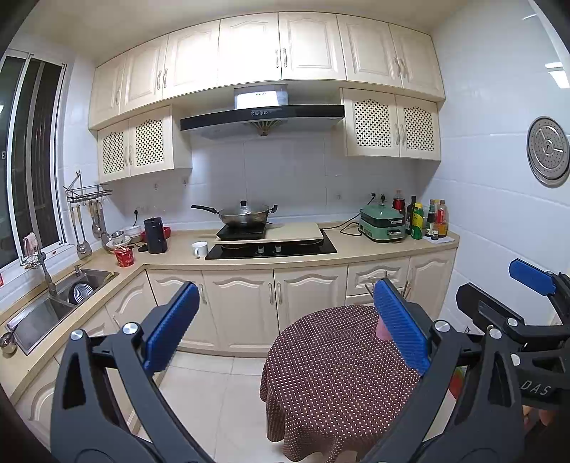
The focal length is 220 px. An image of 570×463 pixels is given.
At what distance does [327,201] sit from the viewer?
1631 mm

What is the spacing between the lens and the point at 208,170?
1567 millimetres

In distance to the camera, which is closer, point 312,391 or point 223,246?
point 312,391

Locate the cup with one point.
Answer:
(383, 329)

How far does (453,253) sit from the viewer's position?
1.140 meters

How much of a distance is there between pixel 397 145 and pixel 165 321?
4.851ft

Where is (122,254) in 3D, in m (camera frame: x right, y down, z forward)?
(-0.957, 0.203, 1.015)

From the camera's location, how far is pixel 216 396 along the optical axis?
959 millimetres

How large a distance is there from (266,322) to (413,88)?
1.713 m

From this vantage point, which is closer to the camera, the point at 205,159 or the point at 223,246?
the point at 223,246

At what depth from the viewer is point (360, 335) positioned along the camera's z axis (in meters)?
0.652

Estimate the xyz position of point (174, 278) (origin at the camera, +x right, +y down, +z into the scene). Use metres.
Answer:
(-0.659, 0.347, 1.144)

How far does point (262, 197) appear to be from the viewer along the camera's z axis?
162.4 centimetres

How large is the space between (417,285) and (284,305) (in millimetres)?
856

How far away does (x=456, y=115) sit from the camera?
98.0cm

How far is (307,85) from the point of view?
111.6 centimetres

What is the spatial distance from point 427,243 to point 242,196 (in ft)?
4.391

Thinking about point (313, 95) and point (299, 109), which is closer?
point (299, 109)
